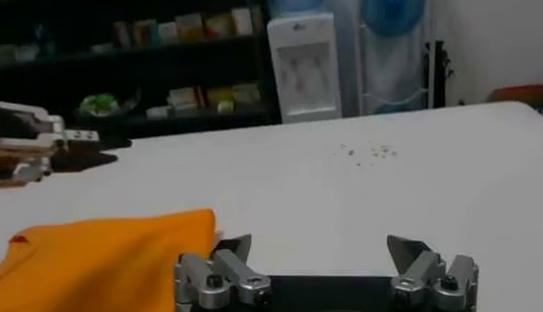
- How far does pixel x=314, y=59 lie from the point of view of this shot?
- Roughly 63.8 in.
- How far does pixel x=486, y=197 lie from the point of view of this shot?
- Roughly 16.5 in.
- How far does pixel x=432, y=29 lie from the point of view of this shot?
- Roughly 57.9 in.
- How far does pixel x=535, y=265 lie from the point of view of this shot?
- Roughly 12.6 in.
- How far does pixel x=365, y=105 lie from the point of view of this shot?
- Roughly 76.1 in.
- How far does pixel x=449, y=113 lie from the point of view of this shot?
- Roughly 25.7 in.
